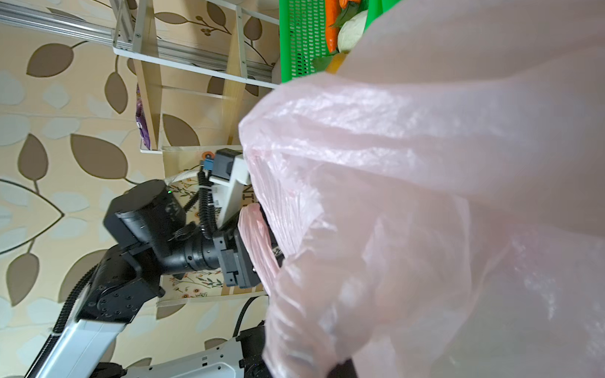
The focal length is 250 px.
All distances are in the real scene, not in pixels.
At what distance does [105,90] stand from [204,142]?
28.4cm

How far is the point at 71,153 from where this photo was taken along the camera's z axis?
70.3 cm

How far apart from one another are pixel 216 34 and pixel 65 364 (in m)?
0.754

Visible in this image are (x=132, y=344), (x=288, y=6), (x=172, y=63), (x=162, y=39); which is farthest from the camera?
(x=162, y=39)

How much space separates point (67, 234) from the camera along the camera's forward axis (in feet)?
2.257

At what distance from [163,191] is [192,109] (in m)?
0.608

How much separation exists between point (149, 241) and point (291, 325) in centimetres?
29.2

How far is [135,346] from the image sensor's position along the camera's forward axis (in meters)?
0.724

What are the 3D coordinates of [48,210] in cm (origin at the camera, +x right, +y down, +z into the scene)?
(-63.1, 4.9, 67.8)

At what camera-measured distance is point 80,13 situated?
0.681 metres

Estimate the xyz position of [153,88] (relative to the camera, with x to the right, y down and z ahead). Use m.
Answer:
(-0.327, -0.209, 0.571)

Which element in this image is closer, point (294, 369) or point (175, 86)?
point (294, 369)

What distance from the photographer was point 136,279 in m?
0.315

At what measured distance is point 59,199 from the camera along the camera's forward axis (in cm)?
68.8

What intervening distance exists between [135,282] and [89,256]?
1.735 feet

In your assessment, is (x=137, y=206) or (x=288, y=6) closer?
(x=137, y=206)

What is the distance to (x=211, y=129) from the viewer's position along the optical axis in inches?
33.37

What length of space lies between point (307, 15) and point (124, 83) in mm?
605

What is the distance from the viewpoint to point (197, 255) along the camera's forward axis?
0.319 m

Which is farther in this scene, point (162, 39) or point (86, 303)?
point (162, 39)

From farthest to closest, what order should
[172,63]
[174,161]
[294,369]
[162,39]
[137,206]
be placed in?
[162,39], [174,161], [172,63], [137,206], [294,369]

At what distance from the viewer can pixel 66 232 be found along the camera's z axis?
2.256ft

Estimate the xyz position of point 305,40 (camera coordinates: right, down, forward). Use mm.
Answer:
(8, -268, 469)
